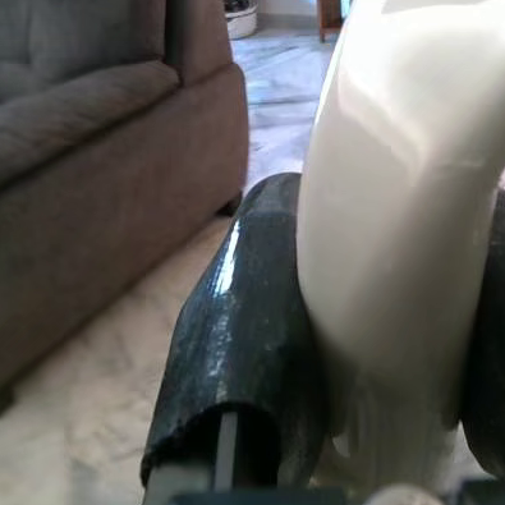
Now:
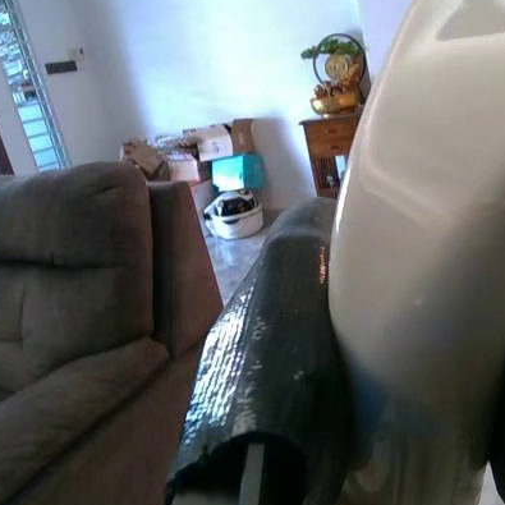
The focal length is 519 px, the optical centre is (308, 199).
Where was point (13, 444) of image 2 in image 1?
[40, 121]
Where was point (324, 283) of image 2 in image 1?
on the gripper
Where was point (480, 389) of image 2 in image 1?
on the gripper
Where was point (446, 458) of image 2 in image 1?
on the gripper
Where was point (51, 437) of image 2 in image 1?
[75, 122]
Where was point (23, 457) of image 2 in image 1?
[50, 133]
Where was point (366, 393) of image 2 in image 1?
on the gripper
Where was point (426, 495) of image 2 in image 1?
on the gripper
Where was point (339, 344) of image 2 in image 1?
on the gripper
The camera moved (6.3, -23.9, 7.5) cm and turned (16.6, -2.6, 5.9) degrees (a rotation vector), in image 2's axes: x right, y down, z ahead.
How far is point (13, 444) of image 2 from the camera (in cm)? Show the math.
Match in image 1: (40, 121)
Lens distortion: small
Corrected for the turn = (40, 121) rotated by (-16.6, 2.6, -5.9) degrees = (69, 299)
Parallax in y = 299 - 444 = -145 px
Pixels from centre = 299 - 199 = 100 px
Depth = (focal length * move down - pixels from centre * move ahead) / parallax = (519 * (-23.9) - 100 * 7.5) / (-145) = (-12404.1 - 750) / (-145) = -13154.1 / (-145) = 90.7 cm
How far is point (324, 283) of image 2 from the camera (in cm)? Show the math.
Match in image 1: it moves with the camera, so can't triangulate
Depth by eye ~ 6.7 cm
